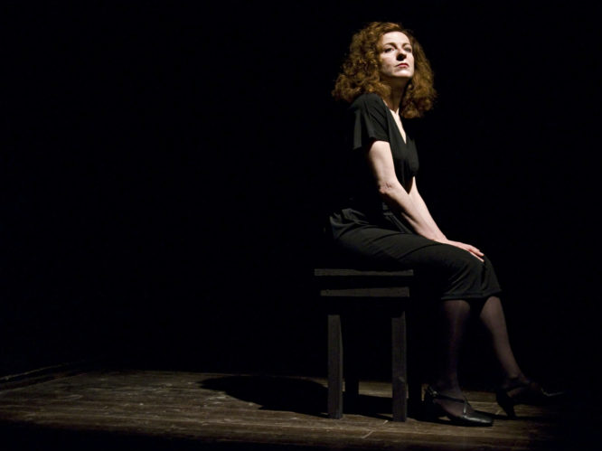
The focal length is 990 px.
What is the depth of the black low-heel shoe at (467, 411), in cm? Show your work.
Edge pixels: (423, 399), (492, 423)
Real size parallel to the image plane ≈ 24.3 cm
Size in pixels = √((492 − 423)² + (423 − 399)²) = 73 px
Distance from the camera = focal length × real size / size in pixels = 990 × 24.3 / 73 = 329.5 cm
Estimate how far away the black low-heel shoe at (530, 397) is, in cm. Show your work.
Edge pixels: (504, 412), (563, 392)
Real size parallel to the image plane ≈ 20.9 cm
Size in pixels = √((563 − 504)² + (412 − 392)²) = 62 px
Distance from the camera = focal length × real size / size in pixels = 990 × 20.9 / 62 = 333.7 cm
